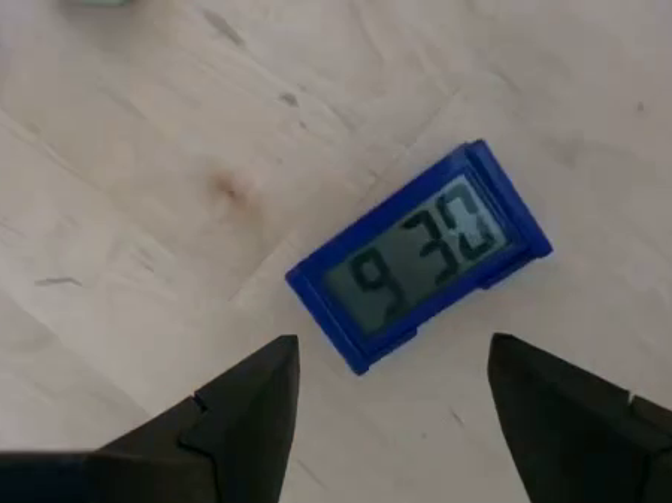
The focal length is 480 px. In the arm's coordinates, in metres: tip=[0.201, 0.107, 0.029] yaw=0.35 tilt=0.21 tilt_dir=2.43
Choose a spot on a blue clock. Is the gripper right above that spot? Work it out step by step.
Blue clock: pixel (420, 276)
Where the gripper would land: (395, 311)
Error right in the picture ≈ 0.007 m
Error up in the picture ≈ 0.010 m
Picture right, in the arm's axes = (cos(yaw), sin(yaw)) = (cos(0.35), sin(0.35)) = (0.939, 0.343)
Picture up, in the arm's axes = (-sin(yaw), cos(yaw)) = (-0.343, 0.939)
Move = error right * picture right + error up * picture up = 0.007 * (0.939, 0.343) + 0.010 * (-0.343, 0.939) = (0.003, 0.012) m
Target = tip + move = (0.201, 0.107) + (0.003, 0.012) = (0.204, 0.119) m
Distance to move = sqrt(0.003^2 + 0.012^2) = 0.012 m
Lined up (within 0.02 m)? 0.012 < 0.02, so yes
